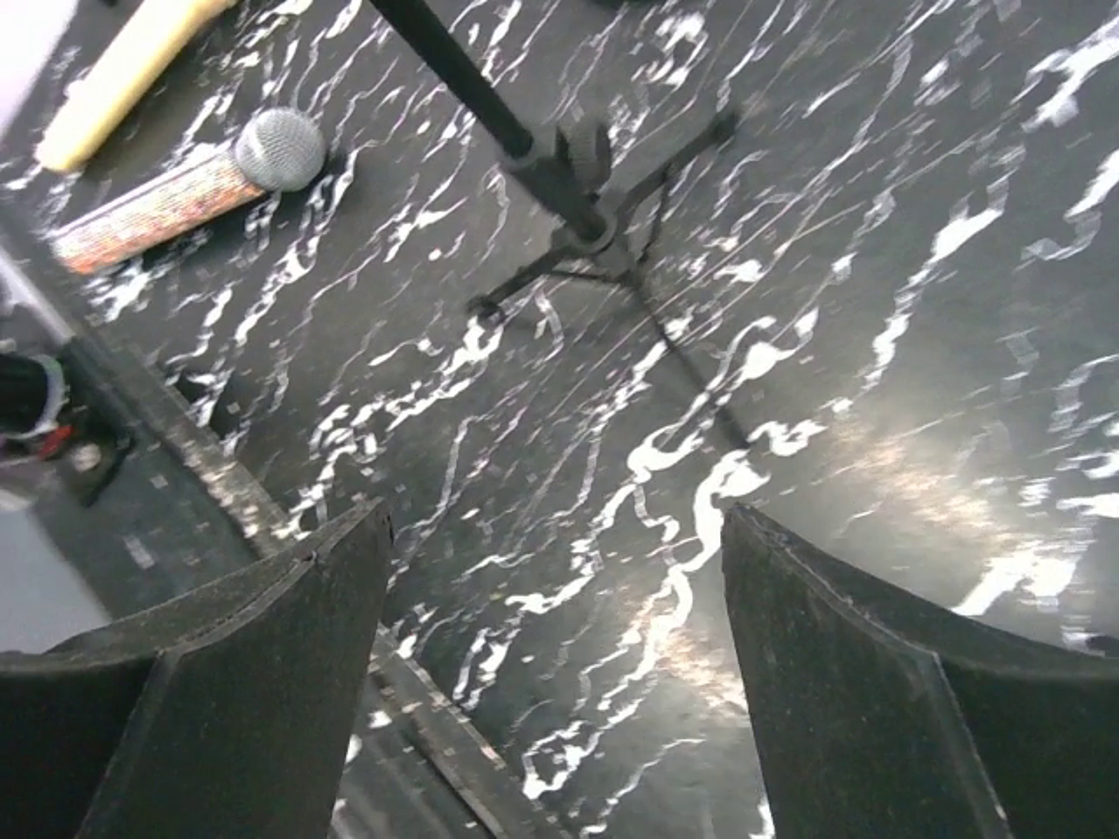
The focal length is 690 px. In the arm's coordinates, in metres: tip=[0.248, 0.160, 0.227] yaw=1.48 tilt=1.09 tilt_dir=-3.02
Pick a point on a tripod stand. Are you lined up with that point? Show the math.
Tripod stand: at (562, 165)
Where the gripper would land if lowered vertically: (714, 538)
Error right in the picture ≈ -0.021 m
Error up in the picture ≈ 0.121 m
Picture right, in the arm's axes = (cos(yaw), sin(yaw)) = (cos(1.48), sin(1.48)) = (0.091, 0.996)
Picture up, in the arm's axes = (-sin(yaw), cos(yaw)) = (-0.996, 0.091)
Move = error right × picture right + error up × picture up = -0.021 × (0.091, 0.996) + 0.121 × (-0.996, 0.091) = (-0.122, -0.010) m
New position = tip + move = (0.248, 0.160) + (-0.122, -0.010) = (0.126, 0.150) m
Distance to move = √((-0.122)² + (-0.010)²) = 0.122 m
Lined up (within 0.02 m)? 0.122 ≥ 0.02, so no
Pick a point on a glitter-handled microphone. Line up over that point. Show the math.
Glitter-handled microphone: at (277, 156)
Where the gripper would land if lowered vertically: (714, 538)
Error right in the picture ≈ -0.260 m
Error up in the picture ≈ 0.242 m
Picture right, in the arm's axes = (cos(yaw), sin(yaw)) = (cos(1.48), sin(1.48)) = (0.091, 0.996)
Picture up, in the arm's axes = (-sin(yaw), cos(yaw)) = (-0.996, 0.091)
Move = error right × picture right + error up × picture up = -0.260 × (0.091, 0.996) + 0.242 × (-0.996, 0.091) = (-0.265, -0.237) m
New position = tip + move = (0.248, 0.160) + (-0.265, -0.237) = (-0.017, -0.077) m
Distance to move = √((-0.265)² + (-0.237)²) = 0.356 m
Lined up already (within 0.02 m)? 0.356 ≥ 0.02, so no
